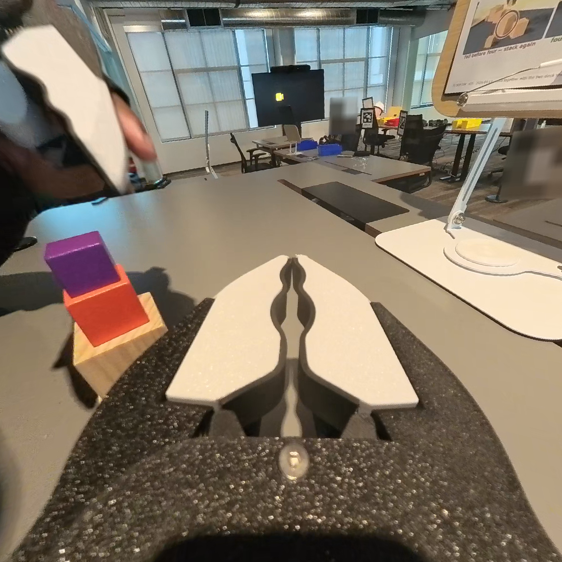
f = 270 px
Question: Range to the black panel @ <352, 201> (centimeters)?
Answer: roughly 51.5 centimeters

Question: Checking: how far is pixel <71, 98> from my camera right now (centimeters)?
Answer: roughly 12.1 centimeters

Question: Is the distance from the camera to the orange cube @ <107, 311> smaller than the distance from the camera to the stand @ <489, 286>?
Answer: yes

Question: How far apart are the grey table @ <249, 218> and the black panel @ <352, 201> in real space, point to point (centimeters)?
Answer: roughly 20.5 centimeters

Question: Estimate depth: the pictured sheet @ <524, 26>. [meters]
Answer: roughly 0.247 meters

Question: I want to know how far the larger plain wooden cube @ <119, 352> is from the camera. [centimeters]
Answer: roughly 13.3 centimeters

